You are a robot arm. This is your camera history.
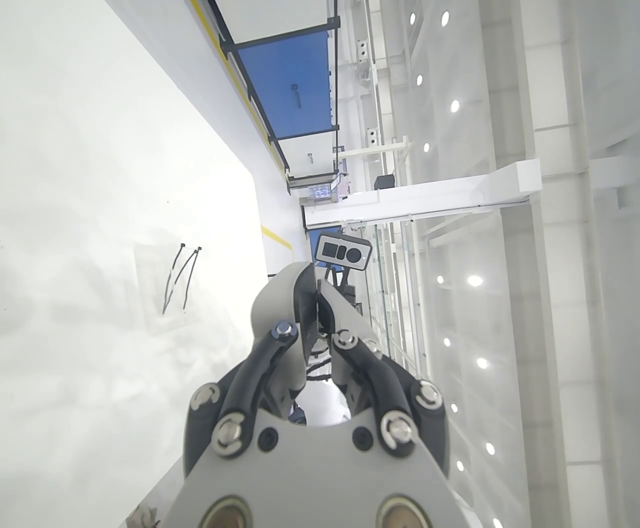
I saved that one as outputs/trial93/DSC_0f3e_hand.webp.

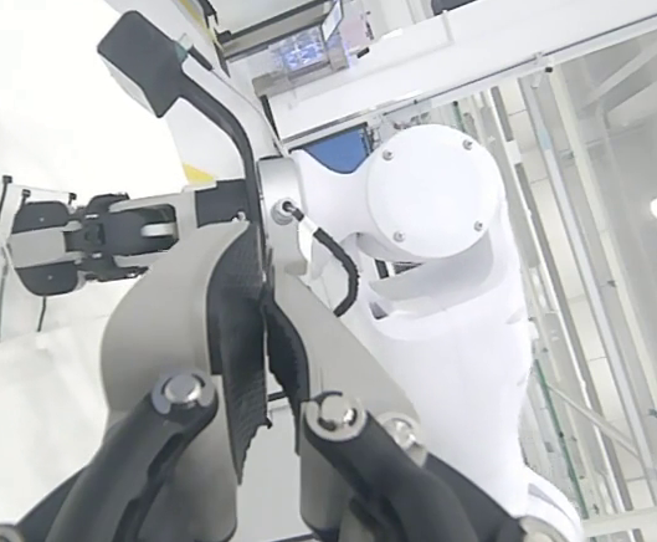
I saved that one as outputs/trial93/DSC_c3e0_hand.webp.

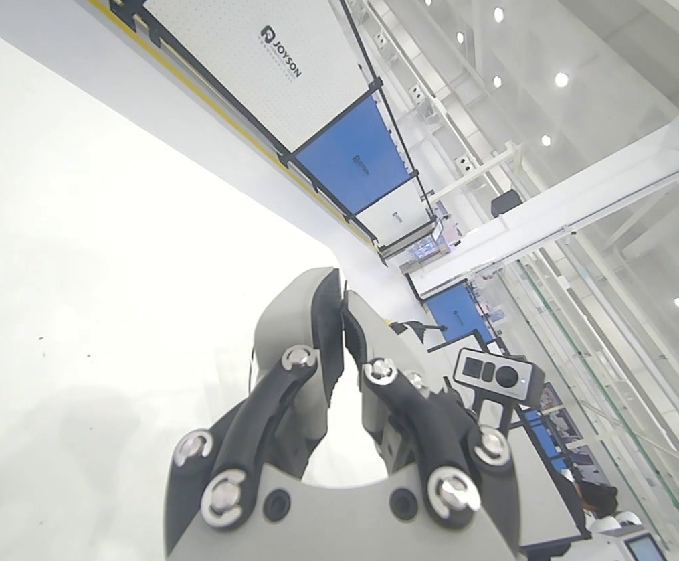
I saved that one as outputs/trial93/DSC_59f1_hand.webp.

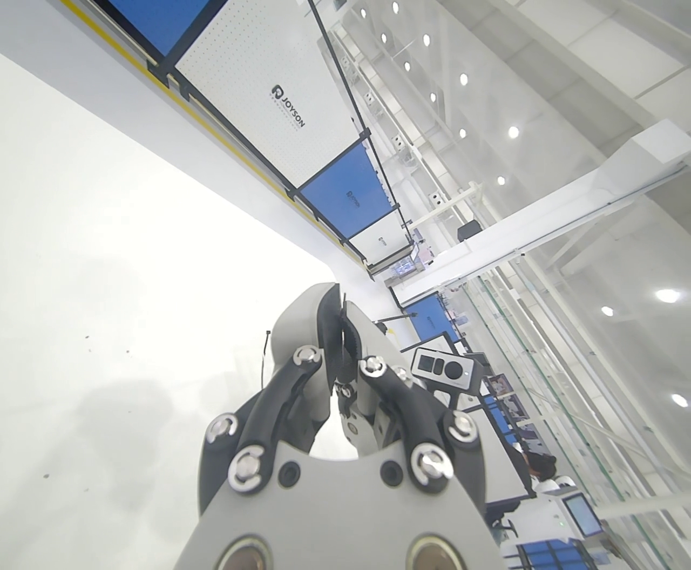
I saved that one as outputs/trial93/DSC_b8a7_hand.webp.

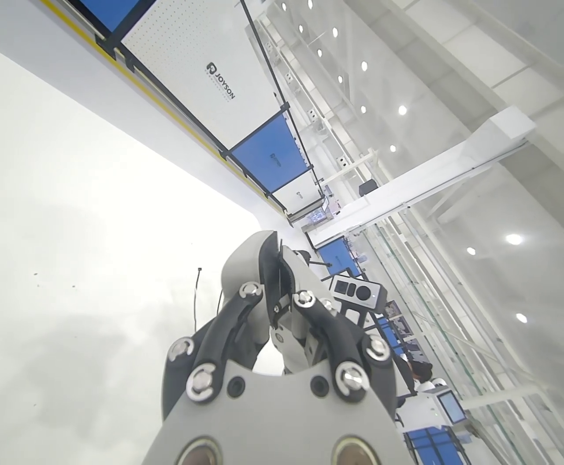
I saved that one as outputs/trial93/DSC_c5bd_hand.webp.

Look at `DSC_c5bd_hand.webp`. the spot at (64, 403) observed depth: 0.16 metres
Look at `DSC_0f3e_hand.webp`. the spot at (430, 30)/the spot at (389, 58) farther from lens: The spot at (389, 58)
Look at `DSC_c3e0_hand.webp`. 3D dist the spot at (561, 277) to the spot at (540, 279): 0.20 metres
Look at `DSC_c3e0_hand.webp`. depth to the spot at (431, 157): 0.31 metres
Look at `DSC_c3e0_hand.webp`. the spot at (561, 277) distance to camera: 5.75 metres
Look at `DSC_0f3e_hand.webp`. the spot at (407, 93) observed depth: 4.65 metres
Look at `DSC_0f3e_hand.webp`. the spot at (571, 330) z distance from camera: 2.26 metres
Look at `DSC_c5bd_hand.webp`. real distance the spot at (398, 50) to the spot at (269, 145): 3.11 metres
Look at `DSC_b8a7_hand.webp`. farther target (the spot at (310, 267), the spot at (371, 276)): The spot at (371, 276)
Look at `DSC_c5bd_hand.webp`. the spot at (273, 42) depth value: 5.14 metres
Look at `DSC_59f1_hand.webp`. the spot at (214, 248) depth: 0.40 metres
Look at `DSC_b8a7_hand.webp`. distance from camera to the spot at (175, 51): 1.39 metres
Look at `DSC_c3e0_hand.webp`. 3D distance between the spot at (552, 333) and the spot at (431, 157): 6.08 metres
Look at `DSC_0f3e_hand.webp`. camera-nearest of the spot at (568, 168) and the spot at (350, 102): The spot at (568, 168)
